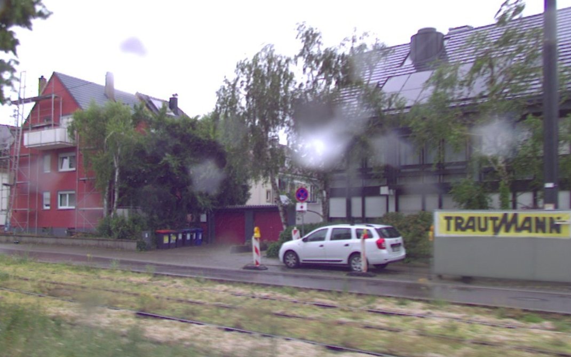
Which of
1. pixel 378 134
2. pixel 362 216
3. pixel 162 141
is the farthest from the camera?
pixel 162 141

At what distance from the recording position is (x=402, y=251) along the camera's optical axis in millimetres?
17766

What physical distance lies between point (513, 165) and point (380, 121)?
5.08m

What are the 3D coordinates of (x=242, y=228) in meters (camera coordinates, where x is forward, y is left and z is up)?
(33.55, 2.80, -3.06)

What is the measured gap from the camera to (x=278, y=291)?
1190cm

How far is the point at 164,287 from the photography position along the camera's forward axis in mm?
13073

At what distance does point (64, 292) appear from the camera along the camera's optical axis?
11.3 meters

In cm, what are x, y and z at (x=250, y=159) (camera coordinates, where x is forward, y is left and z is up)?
(2428, 164, 84)

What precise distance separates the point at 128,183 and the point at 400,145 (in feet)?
54.0

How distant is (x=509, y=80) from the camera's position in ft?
61.8

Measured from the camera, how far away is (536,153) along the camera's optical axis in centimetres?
1855

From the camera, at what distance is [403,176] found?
2549 cm

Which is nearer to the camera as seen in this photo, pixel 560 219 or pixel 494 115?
pixel 560 219

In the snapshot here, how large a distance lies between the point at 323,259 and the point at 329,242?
1.95ft

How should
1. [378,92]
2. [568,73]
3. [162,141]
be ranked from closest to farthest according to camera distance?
[568,73]
[378,92]
[162,141]

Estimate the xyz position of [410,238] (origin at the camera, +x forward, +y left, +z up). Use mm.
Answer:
(20149, -4550, -2158)

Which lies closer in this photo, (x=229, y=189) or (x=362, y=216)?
(x=362, y=216)

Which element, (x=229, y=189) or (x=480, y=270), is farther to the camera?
(x=229, y=189)

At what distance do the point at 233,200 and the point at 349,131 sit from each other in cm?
1823

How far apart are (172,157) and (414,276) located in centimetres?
1759

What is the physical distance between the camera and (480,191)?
880 inches

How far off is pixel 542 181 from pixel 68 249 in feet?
84.8

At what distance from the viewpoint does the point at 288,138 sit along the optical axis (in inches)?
850
